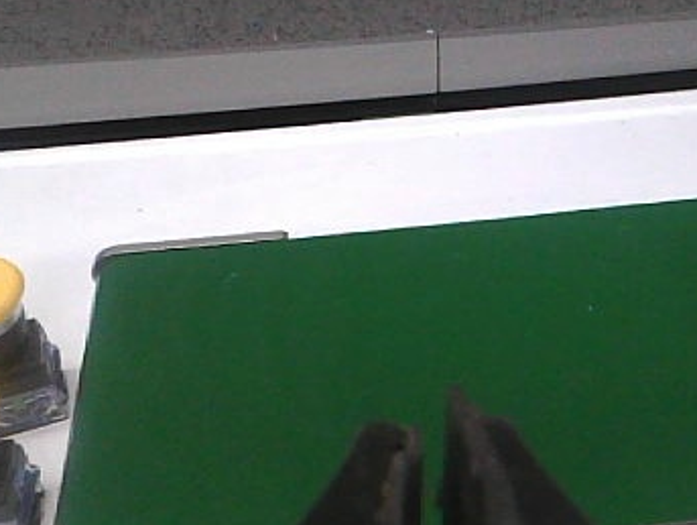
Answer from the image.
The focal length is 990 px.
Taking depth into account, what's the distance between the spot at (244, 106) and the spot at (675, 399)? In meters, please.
0.329
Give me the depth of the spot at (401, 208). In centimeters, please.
52.9
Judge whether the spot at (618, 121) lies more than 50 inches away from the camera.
nope
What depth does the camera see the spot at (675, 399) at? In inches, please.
13.6
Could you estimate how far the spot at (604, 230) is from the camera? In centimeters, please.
40.7
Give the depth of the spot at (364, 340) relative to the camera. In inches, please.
14.9
